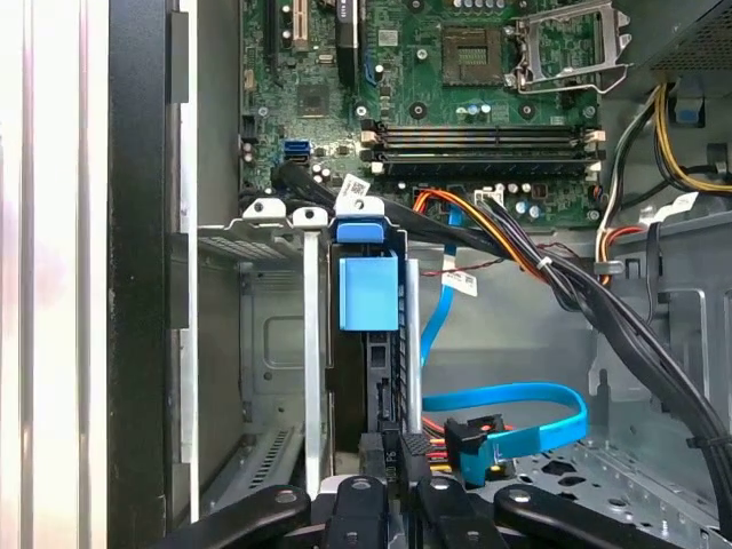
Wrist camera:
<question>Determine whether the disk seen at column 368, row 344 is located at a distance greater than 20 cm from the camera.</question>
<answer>Nope.</answer>
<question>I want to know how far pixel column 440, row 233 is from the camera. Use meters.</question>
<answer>0.248 m.</answer>
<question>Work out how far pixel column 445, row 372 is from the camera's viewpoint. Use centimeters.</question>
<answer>32.1 cm.</answer>
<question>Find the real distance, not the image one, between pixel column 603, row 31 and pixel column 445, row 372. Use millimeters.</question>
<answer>249 mm.</answer>
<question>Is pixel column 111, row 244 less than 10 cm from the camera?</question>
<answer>Nope.</answer>
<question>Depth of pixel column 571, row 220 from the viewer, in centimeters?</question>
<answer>30.9 cm.</answer>
